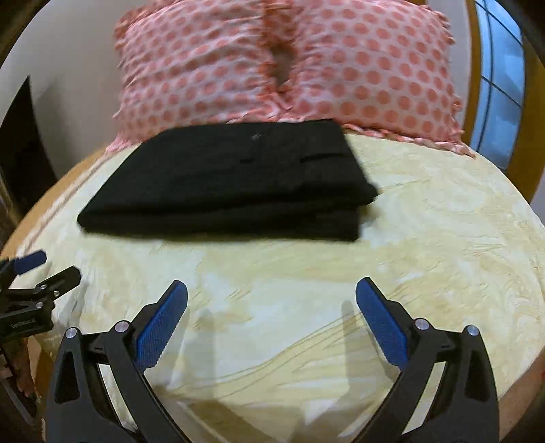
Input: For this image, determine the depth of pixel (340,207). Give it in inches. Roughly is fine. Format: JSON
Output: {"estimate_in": 6}
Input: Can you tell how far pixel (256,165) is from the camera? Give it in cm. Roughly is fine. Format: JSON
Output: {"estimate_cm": 20}
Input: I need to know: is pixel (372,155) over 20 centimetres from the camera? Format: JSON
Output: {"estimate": true}
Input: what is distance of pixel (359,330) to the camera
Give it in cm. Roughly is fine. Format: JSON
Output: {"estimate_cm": 11}
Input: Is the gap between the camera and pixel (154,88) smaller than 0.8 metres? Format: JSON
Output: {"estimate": true}
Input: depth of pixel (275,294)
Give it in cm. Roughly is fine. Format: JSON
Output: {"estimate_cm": 13}
